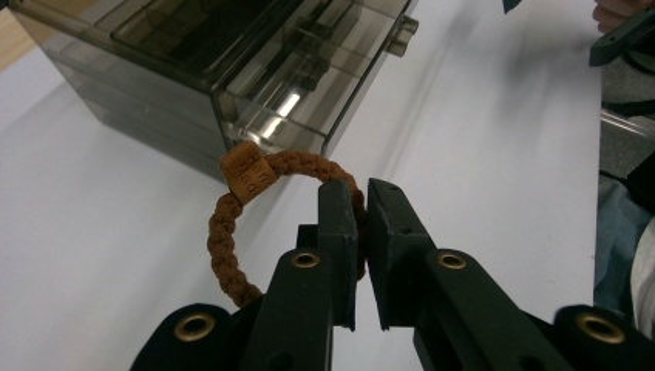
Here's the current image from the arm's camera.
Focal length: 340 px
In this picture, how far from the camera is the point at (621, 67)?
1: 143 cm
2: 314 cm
1
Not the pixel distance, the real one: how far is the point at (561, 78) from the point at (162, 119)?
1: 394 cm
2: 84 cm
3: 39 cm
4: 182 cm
3
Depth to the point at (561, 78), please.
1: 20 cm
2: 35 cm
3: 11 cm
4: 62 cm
2
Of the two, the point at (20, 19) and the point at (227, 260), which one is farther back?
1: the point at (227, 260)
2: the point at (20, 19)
2
